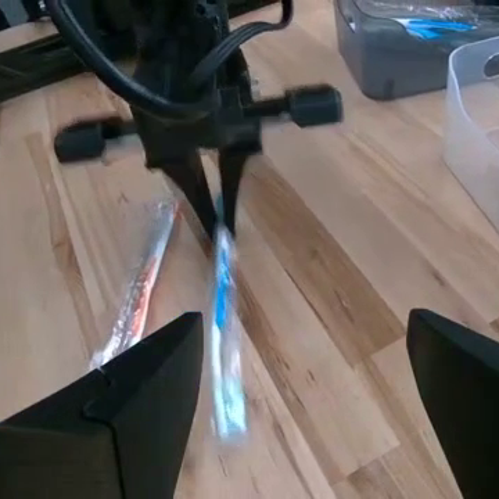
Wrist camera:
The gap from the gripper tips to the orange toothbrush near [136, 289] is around 9 in.
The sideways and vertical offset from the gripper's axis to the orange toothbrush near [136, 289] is 4 in left and 3 in down.
